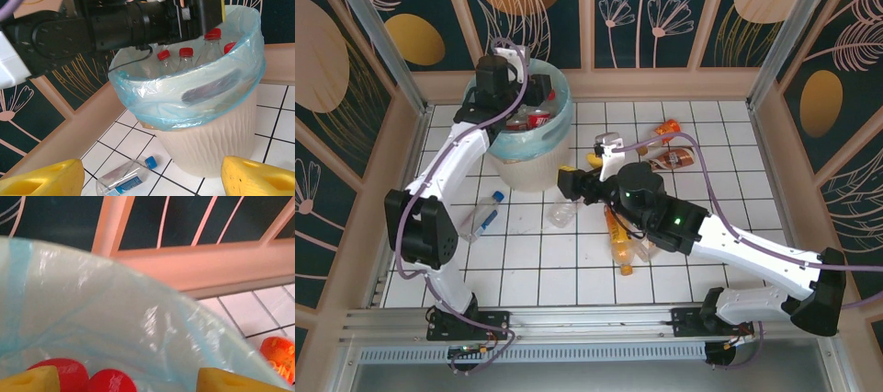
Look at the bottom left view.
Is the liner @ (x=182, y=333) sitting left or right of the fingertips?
My answer: right.
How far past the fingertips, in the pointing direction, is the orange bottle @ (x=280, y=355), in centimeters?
Looks like 27.9 cm.
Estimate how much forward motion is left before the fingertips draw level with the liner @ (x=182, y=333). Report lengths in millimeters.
That'd be 42 mm.
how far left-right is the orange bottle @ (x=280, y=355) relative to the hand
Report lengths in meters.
Roughly 0.245 m to the right.
